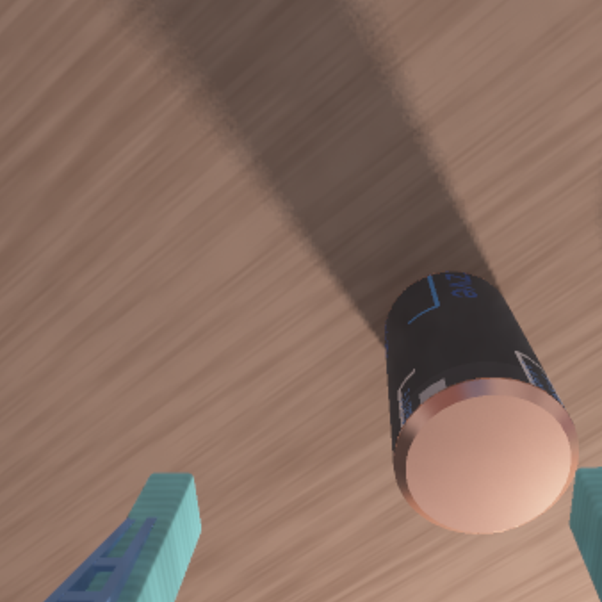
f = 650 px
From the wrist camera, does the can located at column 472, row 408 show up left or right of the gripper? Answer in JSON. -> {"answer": "right"}
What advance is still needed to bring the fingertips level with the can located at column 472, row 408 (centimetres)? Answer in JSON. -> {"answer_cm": 9.4}
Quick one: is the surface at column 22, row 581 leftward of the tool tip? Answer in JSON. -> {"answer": true}
